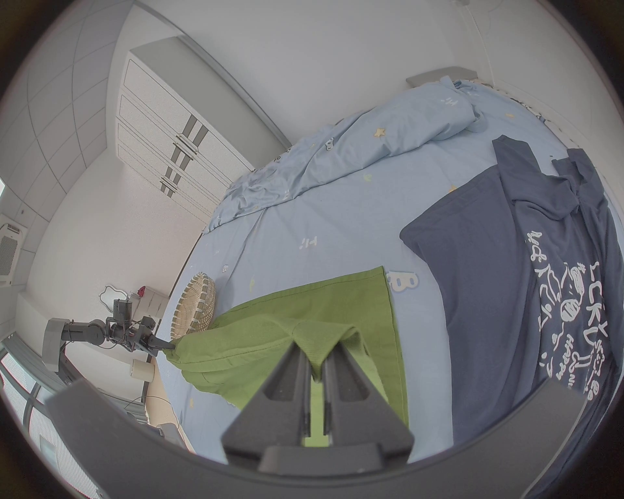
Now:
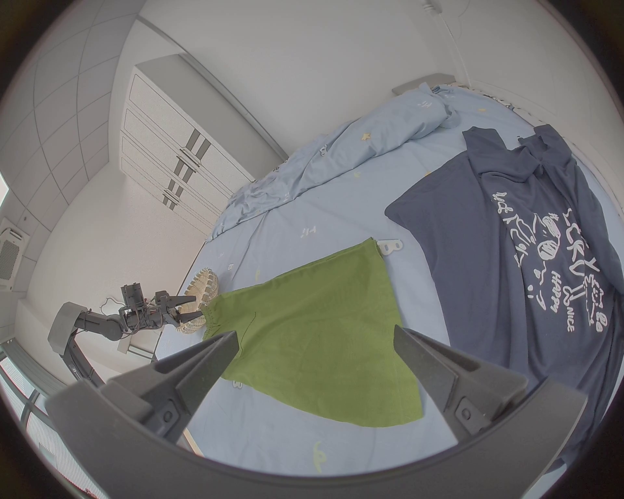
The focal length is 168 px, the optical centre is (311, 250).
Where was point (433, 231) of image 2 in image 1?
[457, 274]
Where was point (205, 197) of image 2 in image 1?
[203, 185]
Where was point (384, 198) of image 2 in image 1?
[400, 216]
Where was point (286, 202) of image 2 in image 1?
[285, 201]
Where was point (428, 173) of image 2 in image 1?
[453, 189]
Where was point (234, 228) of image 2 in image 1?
[230, 222]
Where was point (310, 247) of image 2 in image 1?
[310, 263]
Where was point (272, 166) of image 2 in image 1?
[273, 155]
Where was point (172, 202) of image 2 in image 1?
[170, 190]
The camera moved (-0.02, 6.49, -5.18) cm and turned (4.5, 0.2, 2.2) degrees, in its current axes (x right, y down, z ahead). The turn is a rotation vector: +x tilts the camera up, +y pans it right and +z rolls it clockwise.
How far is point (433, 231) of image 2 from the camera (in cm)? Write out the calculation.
Same point in image 1: (457, 274)
Lens distortion: too large to triangulate
Depth ≈ 21.9 cm
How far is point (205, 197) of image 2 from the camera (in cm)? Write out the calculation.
Same point in image 1: (203, 185)
Lens distortion: too large to triangulate
Depth ≈ 160.4 cm
